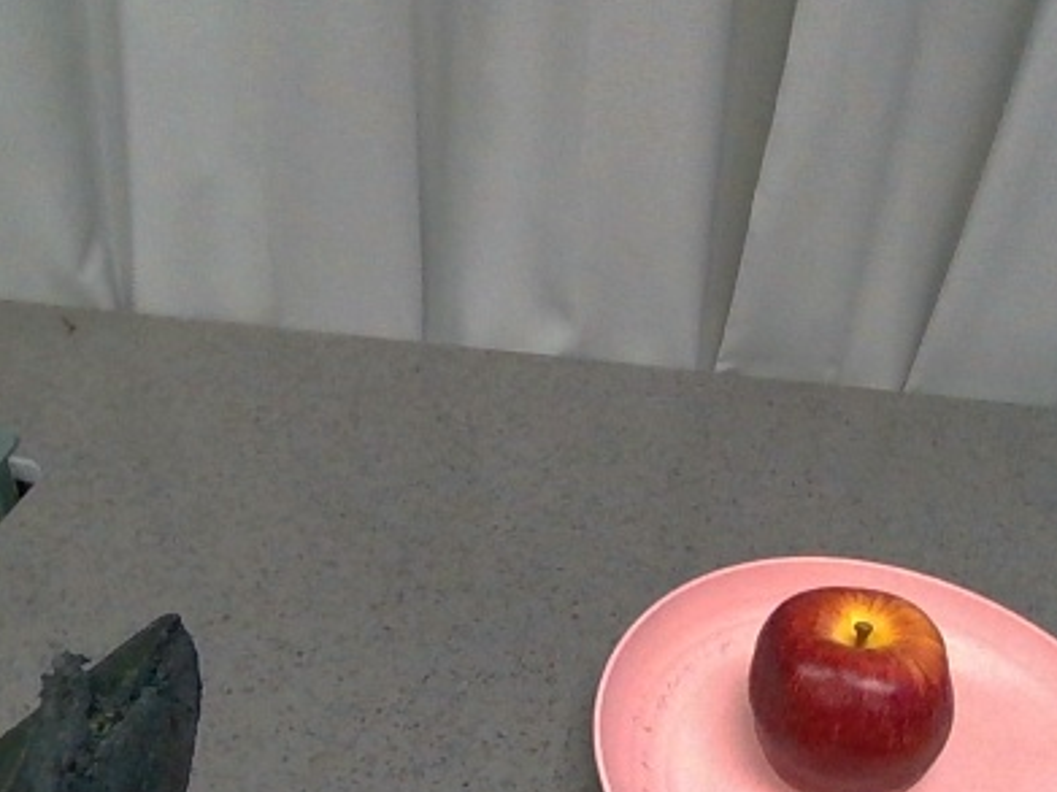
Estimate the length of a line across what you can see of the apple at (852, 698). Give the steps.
True size ~ 7.4 cm
Edges: (750, 698), (952, 698)
Apparent size = 952 - 750 = 202 px
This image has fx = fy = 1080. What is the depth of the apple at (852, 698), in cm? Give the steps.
Distance from the camera = focal length * true size / apparent size = 1080 * 7.4 / 202 = 39.6 cm
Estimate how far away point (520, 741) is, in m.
0.454
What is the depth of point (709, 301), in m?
0.738
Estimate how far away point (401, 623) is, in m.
0.515
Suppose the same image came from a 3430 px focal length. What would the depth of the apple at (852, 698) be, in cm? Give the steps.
Distance from the camera = focal length * true size / apparent size = 3430 * 7.4 / 202 = 125.7 cm
